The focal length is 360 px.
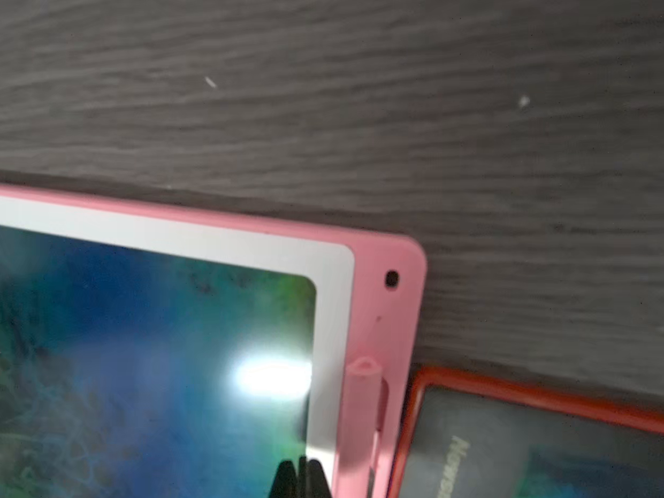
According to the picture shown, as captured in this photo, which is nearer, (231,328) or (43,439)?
(231,328)

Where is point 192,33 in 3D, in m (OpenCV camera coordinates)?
(-0.031, -0.044, 0.080)

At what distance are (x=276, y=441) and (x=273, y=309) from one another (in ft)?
0.130

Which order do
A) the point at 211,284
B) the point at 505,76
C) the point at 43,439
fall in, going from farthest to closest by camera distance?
the point at 43,439
the point at 211,284
the point at 505,76

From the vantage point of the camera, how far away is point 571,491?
0.088m

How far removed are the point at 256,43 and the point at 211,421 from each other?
96 millimetres

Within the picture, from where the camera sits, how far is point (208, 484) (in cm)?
11.3

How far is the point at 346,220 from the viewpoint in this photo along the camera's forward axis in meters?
0.085

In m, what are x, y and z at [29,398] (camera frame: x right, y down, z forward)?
(-0.110, 0.051, 0.121)

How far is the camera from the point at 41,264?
0.329 feet

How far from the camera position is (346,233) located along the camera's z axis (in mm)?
82

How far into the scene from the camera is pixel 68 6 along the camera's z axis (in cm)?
8.4

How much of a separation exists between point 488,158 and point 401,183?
17 millimetres

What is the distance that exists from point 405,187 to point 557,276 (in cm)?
3.6

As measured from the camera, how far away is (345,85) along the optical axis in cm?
7.7

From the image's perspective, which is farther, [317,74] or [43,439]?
[43,439]

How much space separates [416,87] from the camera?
0.243 ft

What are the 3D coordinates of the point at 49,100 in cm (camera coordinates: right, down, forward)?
(-7.4, -3.6, 9.2)

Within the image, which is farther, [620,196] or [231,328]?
[231,328]

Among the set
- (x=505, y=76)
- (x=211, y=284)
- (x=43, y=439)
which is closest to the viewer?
(x=505, y=76)

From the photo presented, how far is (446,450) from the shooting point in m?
0.092

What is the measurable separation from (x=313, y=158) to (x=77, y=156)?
66mm

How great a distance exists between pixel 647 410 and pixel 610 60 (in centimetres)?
6.9
